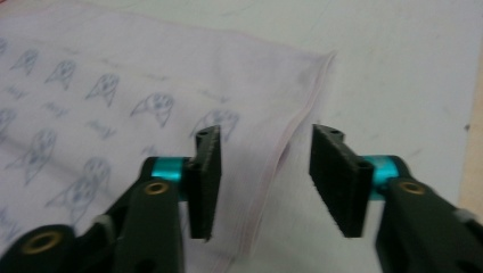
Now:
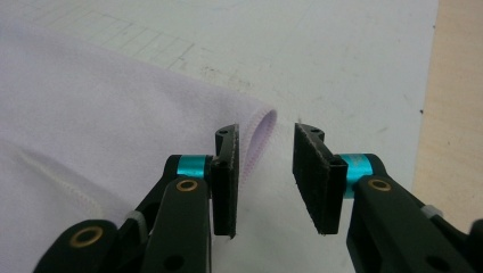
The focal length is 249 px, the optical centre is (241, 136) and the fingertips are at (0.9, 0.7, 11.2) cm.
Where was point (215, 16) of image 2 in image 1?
[224, 22]
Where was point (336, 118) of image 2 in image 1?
[356, 138]
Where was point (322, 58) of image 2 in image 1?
[342, 64]
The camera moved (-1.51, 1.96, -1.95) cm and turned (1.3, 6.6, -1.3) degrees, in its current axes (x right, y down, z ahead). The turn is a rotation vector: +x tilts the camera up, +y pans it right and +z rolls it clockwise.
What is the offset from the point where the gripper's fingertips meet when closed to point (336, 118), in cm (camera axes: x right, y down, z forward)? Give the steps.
In image 1: (356, 138)
Lens distortion: small
Corrected for the turn = (356, 138) rotated by (-1.3, -6.6, 1.3) degrees = (323, 146)
Disparity in y = 146 - 118 = 28 px
Pixels from centre = 146 - 136 = 10 px
Depth = (focal length · move down - pixels from centre · move ahead) / disparity = (249 · 1.96 - 10 · (-1.95)) / 28 = (488.04 - (-19.5)) / 28 = 507.54 / 28 = 18.1 cm
Right of the camera = (x - centre x) · depth / focal length = (336 - 241) · 18.1 / 249 = 6.9 cm
Down from the camera = (y - centre y) · depth / focal length = (118 - 136) · 18.1 / 249 = -1.3 cm
From the fingertips = (right, down, depth) - fingertips = (6.9, -1.3, 18.1) - (0.9, 0.7, 11.2) = (6.0, -2.0, 6.9) cm
Would closing now pinch that exact spot? no
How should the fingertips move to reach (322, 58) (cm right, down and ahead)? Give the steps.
In image 1: (342, 64)
Lens distortion: small
Corrected for the turn = (342, 64) rotated by (-1.3, -6.6, 1.3) degrees = (311, 75)
Disparity in y = 75 - 58 = 17 px
Pixels from centre = 75 - 136 = -61 px
Depth = (focal length · move down - pixels from centre · move ahead) / disparity = (249 · 1.96 - (-61) · (-1.95)) / 17 = (488.04 - 118.95) / 17 = 369.09 / 17 = 21.7 cm
Right of the camera = (x - centre x) · depth / focal length = (322 - 241) · 21.7 / 249 = 7.1 cm
Down from the camera = (y - centre y) · depth / focal length = (58 - 136) · 21.7 / 249 = -6.8 cm
From the fingertips = (right, down, depth) - fingertips = (7.1, -6.8, 21.7) - (0.9, 0.7, 11.2) = (6.2, -7.5, 10.5) cm
Would closing now pinch that exact spot? no
